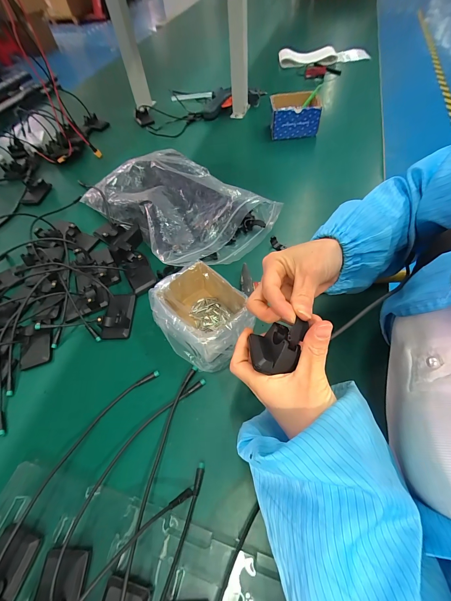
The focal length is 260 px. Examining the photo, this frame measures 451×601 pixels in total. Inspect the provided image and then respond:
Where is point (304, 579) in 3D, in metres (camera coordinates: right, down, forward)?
(0.054, 0.193, 0.181)

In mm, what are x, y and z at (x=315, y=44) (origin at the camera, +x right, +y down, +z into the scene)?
(598, -1693, 1728)

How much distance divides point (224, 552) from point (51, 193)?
0.828 metres

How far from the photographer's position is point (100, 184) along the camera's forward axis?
0.604 metres

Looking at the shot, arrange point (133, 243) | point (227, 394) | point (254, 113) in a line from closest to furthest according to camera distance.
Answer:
point (227, 394) → point (133, 243) → point (254, 113)

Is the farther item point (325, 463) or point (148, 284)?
point (148, 284)

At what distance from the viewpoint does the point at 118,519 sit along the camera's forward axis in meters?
0.292

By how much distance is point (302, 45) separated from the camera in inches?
65.44

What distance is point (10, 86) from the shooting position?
1239mm

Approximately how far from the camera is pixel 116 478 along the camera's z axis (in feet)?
1.053

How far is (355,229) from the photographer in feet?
0.893

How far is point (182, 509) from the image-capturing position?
0.301m

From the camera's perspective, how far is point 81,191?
693 mm

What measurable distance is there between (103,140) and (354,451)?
103.5cm

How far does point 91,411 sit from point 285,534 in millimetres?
298

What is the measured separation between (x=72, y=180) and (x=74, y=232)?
28.0 cm

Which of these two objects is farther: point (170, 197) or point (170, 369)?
point (170, 197)

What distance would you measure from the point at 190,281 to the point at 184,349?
0.374 feet

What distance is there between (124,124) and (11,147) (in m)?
0.347

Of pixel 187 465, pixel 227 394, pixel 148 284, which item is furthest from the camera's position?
pixel 148 284

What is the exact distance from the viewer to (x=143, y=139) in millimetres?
813

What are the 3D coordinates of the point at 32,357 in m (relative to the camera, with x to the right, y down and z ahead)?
(-0.308, 0.092, 0.418)
